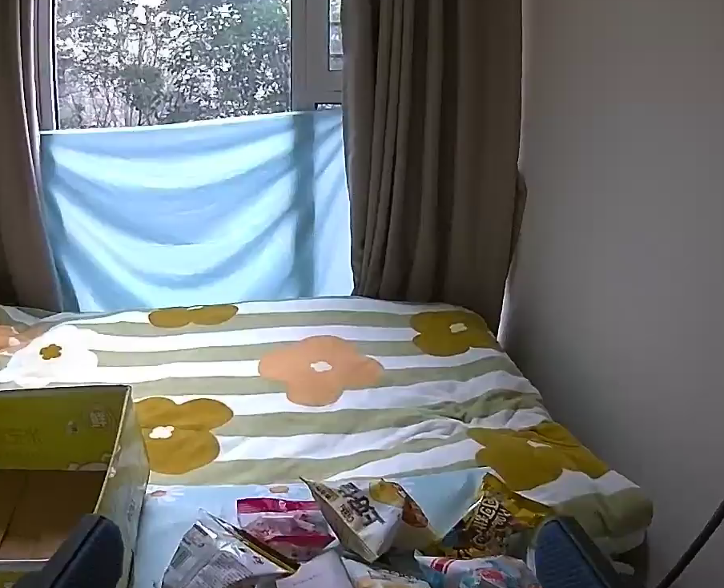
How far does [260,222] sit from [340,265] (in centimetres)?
32.1

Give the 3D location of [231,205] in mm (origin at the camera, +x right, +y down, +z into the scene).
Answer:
(-436, -310, 1618)

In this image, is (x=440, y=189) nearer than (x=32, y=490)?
No

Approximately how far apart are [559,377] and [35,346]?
1.432m

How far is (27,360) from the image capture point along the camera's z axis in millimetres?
1088

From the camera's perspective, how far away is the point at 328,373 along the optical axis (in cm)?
112.9

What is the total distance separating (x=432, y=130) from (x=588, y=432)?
0.942 meters

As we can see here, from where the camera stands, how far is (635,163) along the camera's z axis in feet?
2.931

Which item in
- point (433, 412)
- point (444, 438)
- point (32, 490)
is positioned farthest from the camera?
point (433, 412)

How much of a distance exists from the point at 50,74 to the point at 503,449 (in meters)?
1.772

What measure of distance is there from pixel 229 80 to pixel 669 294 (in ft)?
4.658

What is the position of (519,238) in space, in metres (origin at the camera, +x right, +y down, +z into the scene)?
(0.488, -0.184, 1.478)

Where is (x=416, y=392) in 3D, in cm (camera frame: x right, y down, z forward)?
(12.1, 21.5, 107.3)

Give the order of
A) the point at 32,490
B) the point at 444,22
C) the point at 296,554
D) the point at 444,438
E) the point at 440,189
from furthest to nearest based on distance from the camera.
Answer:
the point at 440,189, the point at 444,22, the point at 444,438, the point at 32,490, the point at 296,554

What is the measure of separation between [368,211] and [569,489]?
1039 mm

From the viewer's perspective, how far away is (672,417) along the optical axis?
77.0 centimetres

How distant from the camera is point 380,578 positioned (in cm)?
35.8

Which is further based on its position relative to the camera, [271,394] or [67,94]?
[67,94]

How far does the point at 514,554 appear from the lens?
0.419 meters

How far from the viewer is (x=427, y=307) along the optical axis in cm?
148.4

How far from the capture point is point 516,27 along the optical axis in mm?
1281

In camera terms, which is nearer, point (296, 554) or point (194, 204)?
point (296, 554)

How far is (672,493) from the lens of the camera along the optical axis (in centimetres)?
73.4
